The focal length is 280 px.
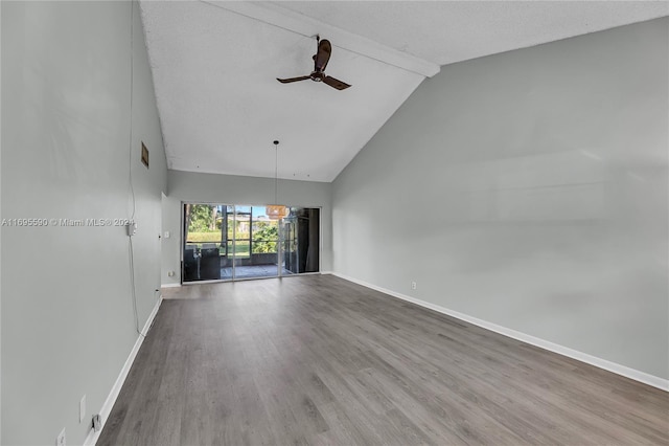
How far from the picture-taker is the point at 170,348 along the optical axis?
3211 mm

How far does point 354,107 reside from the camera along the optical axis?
206 inches

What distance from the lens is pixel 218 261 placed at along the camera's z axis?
23.3ft

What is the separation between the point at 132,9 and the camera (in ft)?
9.23

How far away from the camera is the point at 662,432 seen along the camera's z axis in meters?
1.98

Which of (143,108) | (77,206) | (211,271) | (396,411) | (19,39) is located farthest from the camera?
(211,271)

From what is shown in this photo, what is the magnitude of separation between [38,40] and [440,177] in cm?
459

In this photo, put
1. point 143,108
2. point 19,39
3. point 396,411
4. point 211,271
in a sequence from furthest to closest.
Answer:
point 211,271 > point 143,108 > point 396,411 > point 19,39

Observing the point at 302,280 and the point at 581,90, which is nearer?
the point at 581,90

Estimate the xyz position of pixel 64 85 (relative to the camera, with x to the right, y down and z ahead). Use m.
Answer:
(-1.42, -0.72, 1.45)

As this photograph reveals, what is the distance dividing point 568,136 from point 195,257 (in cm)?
739

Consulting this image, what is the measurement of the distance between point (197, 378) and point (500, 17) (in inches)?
187

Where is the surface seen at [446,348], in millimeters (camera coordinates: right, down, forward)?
(1332, 1480, 3275)

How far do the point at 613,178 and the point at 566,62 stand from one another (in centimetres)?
141

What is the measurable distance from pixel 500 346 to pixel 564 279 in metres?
1.07

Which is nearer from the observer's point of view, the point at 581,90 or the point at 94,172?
the point at 94,172

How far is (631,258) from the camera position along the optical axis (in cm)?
271

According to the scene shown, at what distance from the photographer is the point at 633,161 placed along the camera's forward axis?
106 inches

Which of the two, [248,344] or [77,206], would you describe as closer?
[77,206]

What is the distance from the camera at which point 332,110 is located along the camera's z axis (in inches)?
205

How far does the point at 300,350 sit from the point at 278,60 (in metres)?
3.91

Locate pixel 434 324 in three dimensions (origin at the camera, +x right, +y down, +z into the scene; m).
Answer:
(1.46, 1.48, 4.05)

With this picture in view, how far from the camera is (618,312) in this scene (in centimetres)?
278
